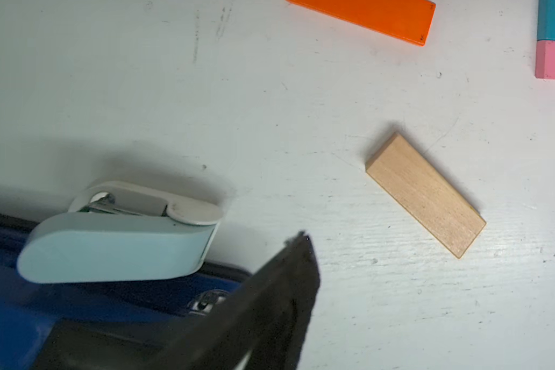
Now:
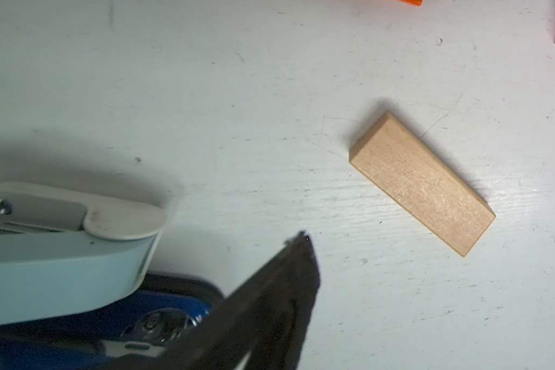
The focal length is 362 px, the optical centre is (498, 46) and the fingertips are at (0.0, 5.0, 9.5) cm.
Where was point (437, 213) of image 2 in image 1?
[436, 218]
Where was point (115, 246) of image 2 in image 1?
[187, 228]
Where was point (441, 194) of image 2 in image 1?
[440, 201]
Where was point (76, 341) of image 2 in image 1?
[153, 309]
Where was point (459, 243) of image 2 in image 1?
[455, 246]
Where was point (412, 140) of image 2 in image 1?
[416, 155]
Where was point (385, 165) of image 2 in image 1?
[394, 174]
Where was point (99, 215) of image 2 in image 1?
[177, 206]
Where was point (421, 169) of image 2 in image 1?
[423, 179]
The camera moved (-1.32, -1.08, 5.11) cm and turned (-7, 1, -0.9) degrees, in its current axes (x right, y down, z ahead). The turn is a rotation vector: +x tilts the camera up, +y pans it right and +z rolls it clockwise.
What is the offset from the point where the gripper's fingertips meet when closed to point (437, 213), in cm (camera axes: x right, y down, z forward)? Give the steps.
Same point in image 1: (436, 218)
Lens distortion: small
Corrected for the turn = (436, 218) rotated by (7, -1, 0.9) degrees = (430, 166)
Shift in y = 166 − 213 = -47 px
Pixels from centre = 166 − 46 = 120 px
Depth = (focal length × move down − pixels from centre × move ahead) / shift = (362 × (-1.08) − 120 × 5.11) / (-47) = (-390.96 − 613.2) / (-47) = -1004.16 / (-47) = 21.4 cm
Right of the camera ≈ -3.6 cm
Down from the camera ≈ 9.2 cm
From the fingertips = (right, down, depth) − fingertips = (-3.6, 9.2, 21.4) − (0.0, 5.0, 9.5) = (-3.6, 4.2, 11.9) cm
Is that point where the fingertips would close? no
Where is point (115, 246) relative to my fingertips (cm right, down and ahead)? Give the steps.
Same point in image 1: (187, 228)
Lens distortion: small
Corrected for the turn = (187, 228) rotated by (7, -1, 0.9) degrees = (190, 173)
Shift in x = 190 − 115 = 75 px
Pixels from centre = 190 − 498 = -308 px
Depth = (focal length × move right − pixels from centre × move ahead) / shift = (362 × (-1.32) − (-308) × 5.11) / 75 = (-477.84 − (-1573.88)) / 75 = 1096.04 / 75 = 14.6 cm
Right of the camera ≈ -15.5 cm
Down from the camera ≈ 7.6 cm
From the fingertips = (right, down, depth) − fingertips = (-15.5, 7.6, 14.6) − (0.0, 5.0, 9.5) = (-15.5, 2.6, 5.1) cm
Is that point where the fingertips would close? no
